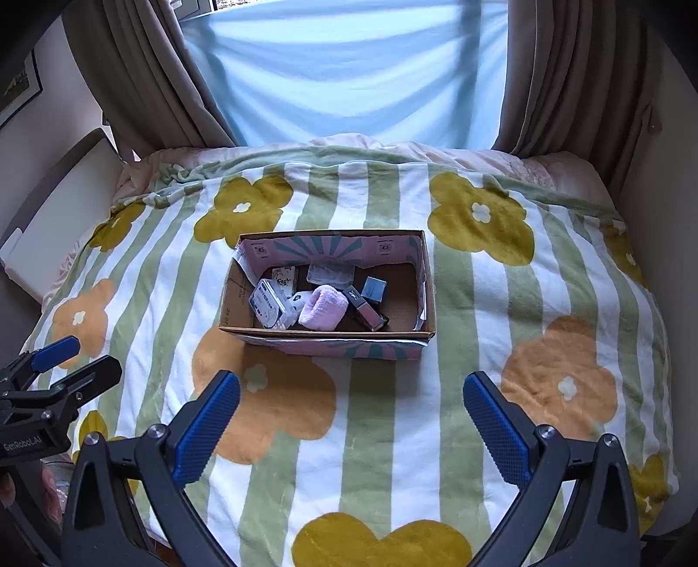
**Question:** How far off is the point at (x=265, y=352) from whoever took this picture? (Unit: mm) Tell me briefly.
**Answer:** Roughly 423 millimeters.

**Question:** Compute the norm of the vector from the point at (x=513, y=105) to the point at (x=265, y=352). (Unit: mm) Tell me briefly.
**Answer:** About 952 millimeters, straight-line.

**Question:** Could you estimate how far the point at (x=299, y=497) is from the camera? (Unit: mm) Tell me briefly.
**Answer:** Around 296 millimeters.

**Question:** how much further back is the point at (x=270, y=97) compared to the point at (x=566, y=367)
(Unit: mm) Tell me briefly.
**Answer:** Roughly 382 millimeters.

